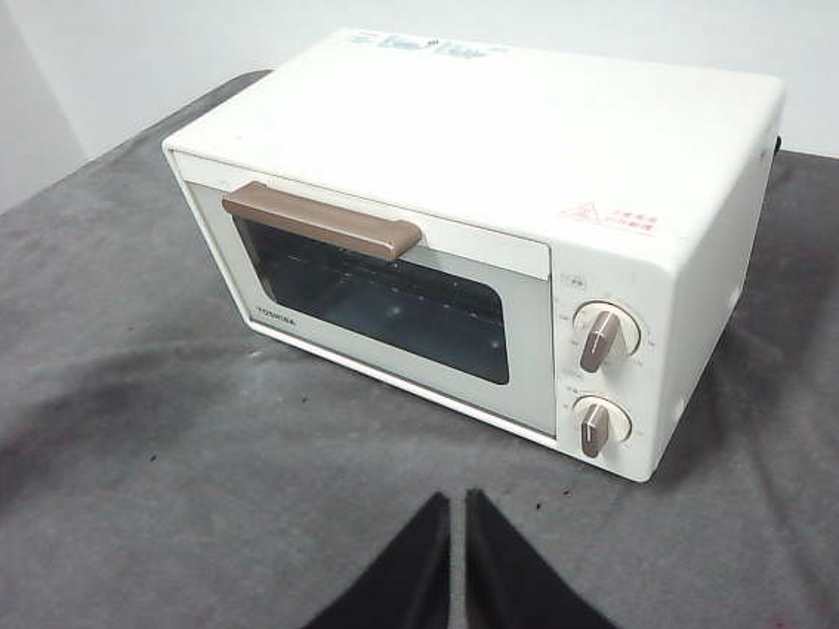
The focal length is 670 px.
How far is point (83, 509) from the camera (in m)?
0.503
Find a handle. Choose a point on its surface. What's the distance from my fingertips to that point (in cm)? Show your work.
Where the fingertips would meet: at (459, 513), depth ≈ 12.3 cm
Handle: at (351, 230), depth ≈ 38.7 cm
Ahead = object depth − fingertip depth = 38.7 − 12.3 = 26.4 cm
Right of the fingertips ≈ -6.1 cm
Down from the fingertips ≈ -10.1 cm
Straight-line distance = √(ahead² + right² + down²) = √(26.4² + (-6.1)² + (-10.1)²) = 28.9 cm
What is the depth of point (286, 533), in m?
0.470
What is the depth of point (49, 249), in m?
0.764
